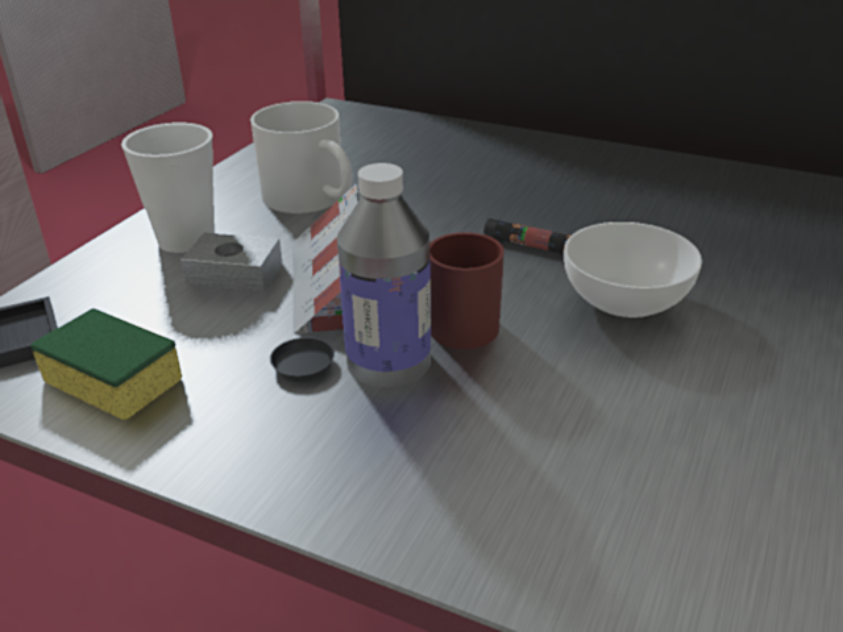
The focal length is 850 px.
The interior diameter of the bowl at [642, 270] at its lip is 10.7 cm.
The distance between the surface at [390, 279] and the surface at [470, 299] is 8.9 cm.
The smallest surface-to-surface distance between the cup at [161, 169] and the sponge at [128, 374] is 14.8 cm.
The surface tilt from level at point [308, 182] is 90°.
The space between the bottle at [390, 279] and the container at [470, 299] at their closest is 1.2 cm.
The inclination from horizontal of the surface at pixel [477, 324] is 89°.
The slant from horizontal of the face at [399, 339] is 90°.
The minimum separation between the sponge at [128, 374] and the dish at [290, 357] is 6.6 cm.
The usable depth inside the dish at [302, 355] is 0.7 cm.
